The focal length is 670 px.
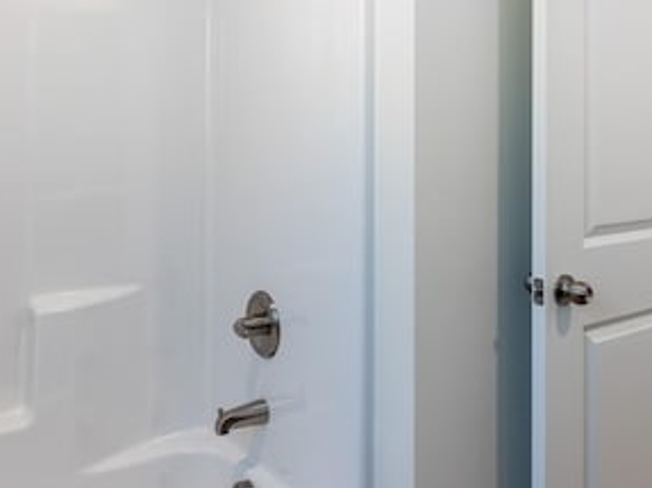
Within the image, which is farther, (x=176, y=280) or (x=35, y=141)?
(x=176, y=280)

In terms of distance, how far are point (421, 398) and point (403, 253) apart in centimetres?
28

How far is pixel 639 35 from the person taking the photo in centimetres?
161

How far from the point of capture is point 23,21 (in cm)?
147

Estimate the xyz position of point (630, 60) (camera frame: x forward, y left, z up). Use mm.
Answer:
(1592, -647, 415)

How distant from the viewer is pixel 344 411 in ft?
5.10

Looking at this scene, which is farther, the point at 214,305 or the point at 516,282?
the point at 214,305

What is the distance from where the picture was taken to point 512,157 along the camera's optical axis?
1558 mm

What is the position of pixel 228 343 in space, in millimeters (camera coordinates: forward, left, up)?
(1930, 284, -270)

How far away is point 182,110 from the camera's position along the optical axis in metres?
1.81

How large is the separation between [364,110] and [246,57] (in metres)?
0.46

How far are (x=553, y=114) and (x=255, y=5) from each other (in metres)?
0.74

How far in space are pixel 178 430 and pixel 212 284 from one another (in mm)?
407

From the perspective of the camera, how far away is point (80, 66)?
159 centimetres

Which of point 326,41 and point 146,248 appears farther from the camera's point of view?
point 146,248

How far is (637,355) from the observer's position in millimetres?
1731

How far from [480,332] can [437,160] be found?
385mm

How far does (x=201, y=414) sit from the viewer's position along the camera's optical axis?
78.3 inches

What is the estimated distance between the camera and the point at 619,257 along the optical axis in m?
1.64

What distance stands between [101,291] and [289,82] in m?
0.73

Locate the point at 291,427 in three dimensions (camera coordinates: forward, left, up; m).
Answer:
(1.71, 0.10, -0.42)
